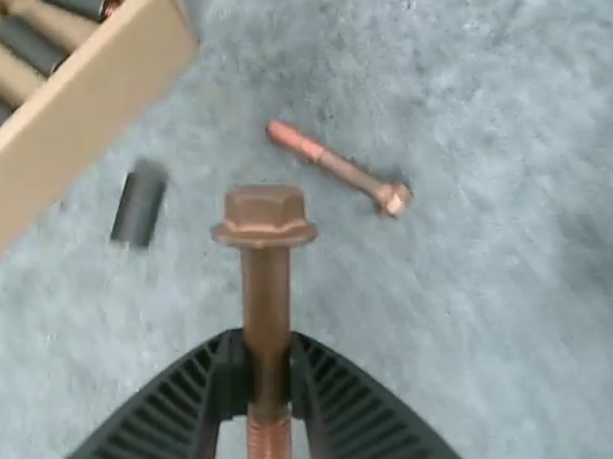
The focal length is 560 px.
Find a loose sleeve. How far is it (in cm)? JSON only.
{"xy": [140, 202], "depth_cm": 25.7}
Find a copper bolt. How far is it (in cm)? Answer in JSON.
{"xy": [265, 277], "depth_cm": 11.8}
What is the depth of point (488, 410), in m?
0.26
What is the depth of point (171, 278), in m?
0.27
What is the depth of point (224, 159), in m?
0.27
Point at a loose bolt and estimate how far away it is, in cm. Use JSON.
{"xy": [336, 167], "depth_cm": 25.9}
